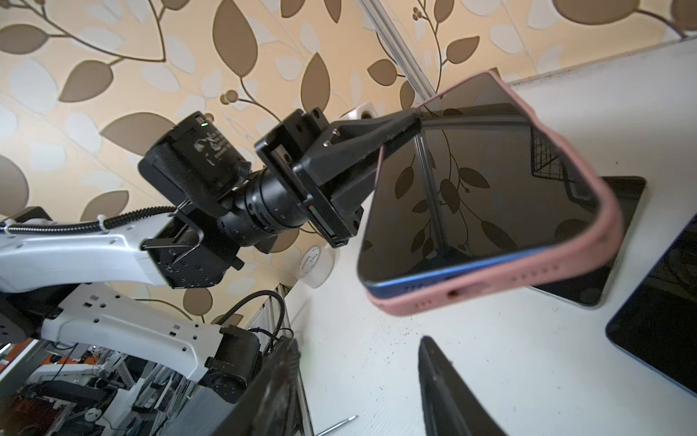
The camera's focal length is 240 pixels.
**From the viewpoint of someone looking back toward the camera, is the dark-screened blue phone located at (483, 197) on their right or left?
[a] right [b] left**
[b] left

**From the middle of the image, which direction, right or left, should a sideways sweep go so that it reaches the border having never met the pink phone case located at (565, 264)?
[a] left [b] right**
[a] left

**Which of the image's two halves, left or right, should you print if you want the part of the pink phone case located at (565, 264) out of the print?
[a] left [b] right**
[a] left

